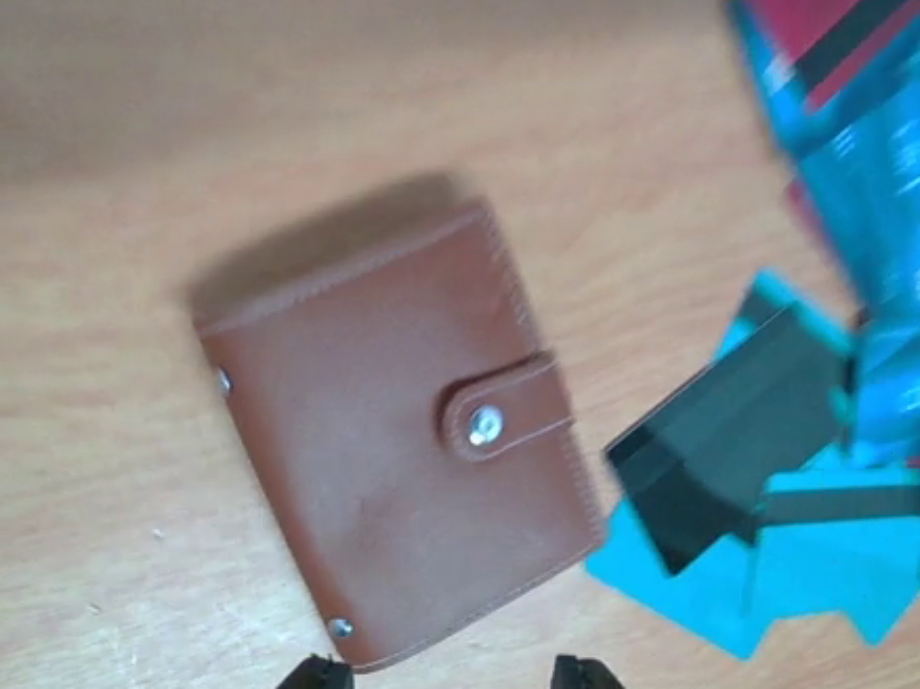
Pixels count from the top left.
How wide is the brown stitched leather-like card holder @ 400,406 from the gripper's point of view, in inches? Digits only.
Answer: 3.3
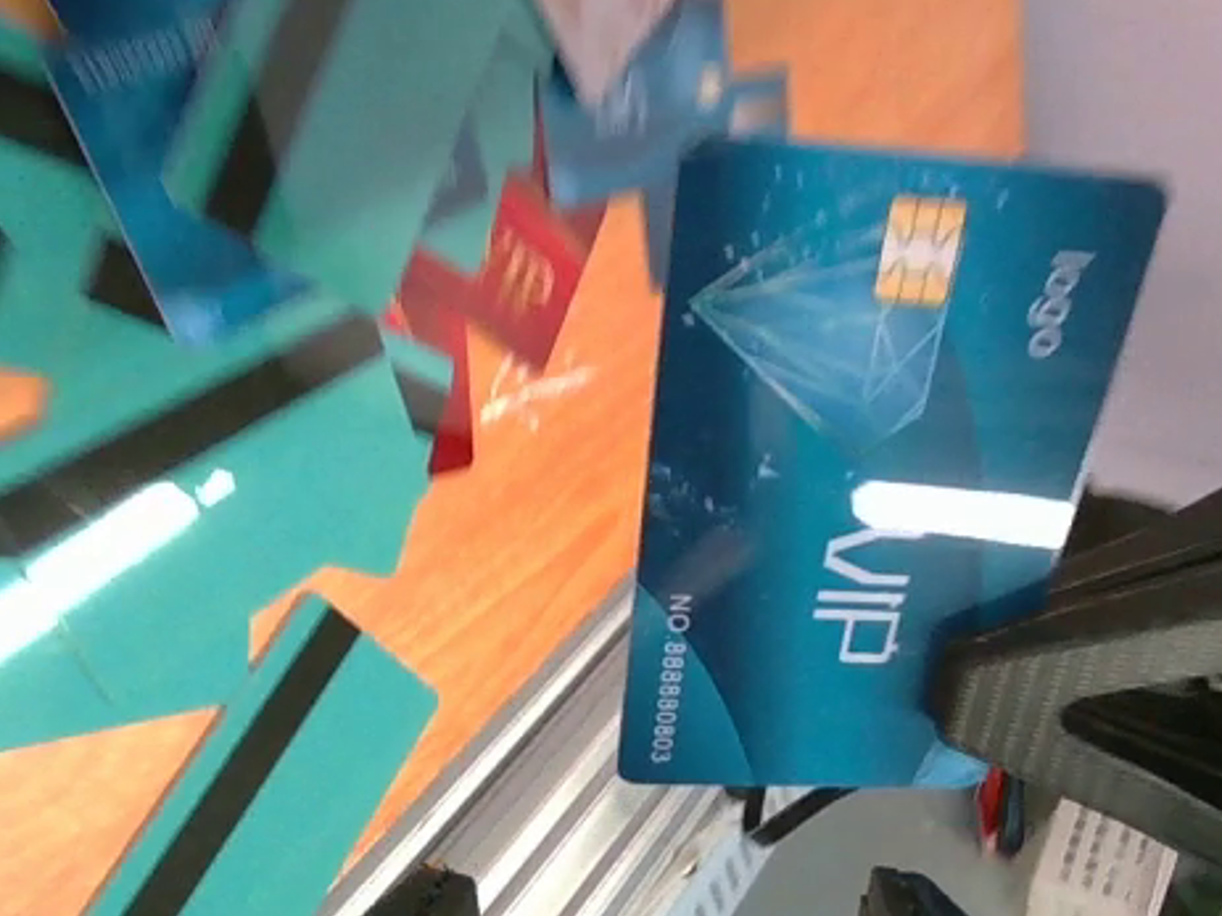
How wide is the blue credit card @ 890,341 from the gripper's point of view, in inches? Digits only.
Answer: 2.1
